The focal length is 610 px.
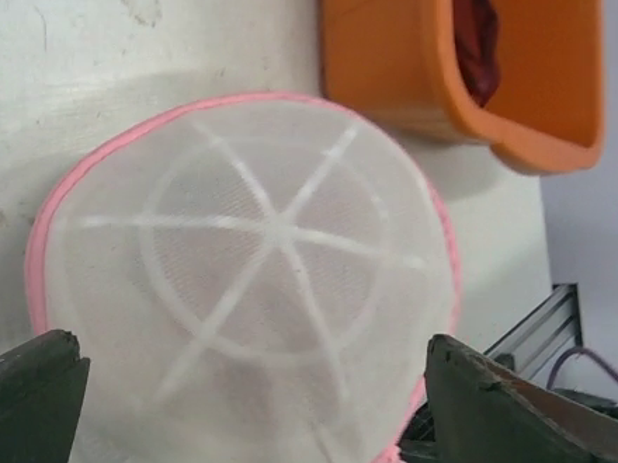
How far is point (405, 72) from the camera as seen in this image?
34.4 centimetres

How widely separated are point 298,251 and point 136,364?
0.064m

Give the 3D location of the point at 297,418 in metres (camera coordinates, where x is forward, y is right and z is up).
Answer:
(0.189, -0.004, -0.059)

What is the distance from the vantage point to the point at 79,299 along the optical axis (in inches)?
7.27

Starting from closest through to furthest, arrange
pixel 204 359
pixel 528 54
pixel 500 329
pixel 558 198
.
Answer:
pixel 204 359
pixel 528 54
pixel 500 329
pixel 558 198

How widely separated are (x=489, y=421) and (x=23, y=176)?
0.219 meters

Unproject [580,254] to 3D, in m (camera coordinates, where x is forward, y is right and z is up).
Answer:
(0.755, 0.328, -0.029)

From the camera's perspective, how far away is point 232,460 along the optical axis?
18.0cm

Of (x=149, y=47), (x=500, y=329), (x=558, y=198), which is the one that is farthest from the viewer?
(x=558, y=198)

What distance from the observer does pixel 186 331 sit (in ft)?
0.615

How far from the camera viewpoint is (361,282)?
0.697ft

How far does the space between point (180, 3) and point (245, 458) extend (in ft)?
0.792

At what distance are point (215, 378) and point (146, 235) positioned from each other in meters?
0.051

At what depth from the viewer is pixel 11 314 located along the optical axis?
24.3 cm

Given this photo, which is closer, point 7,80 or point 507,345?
point 7,80

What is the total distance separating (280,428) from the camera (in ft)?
0.612

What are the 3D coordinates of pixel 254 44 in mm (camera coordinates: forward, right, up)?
(365, -32, 110)

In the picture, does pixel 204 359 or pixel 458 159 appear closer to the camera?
pixel 204 359

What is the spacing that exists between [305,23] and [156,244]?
254 mm

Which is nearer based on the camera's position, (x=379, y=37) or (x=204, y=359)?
(x=204, y=359)

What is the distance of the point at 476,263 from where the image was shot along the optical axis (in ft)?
1.881

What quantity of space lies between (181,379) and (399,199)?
0.345ft

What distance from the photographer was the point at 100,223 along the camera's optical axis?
7.61 inches
